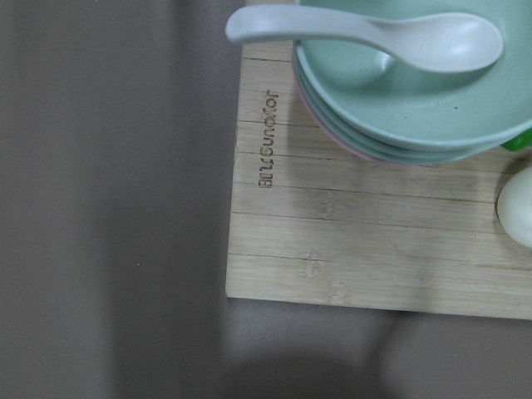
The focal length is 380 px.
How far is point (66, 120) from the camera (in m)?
0.294
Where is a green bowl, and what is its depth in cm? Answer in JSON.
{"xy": [405, 107], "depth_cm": 21.9}
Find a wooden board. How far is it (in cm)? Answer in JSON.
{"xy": [346, 230], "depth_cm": 28.3}
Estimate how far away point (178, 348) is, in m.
0.302
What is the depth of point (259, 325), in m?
0.300
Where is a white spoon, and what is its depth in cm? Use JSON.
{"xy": [450, 41], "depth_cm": 21.0}
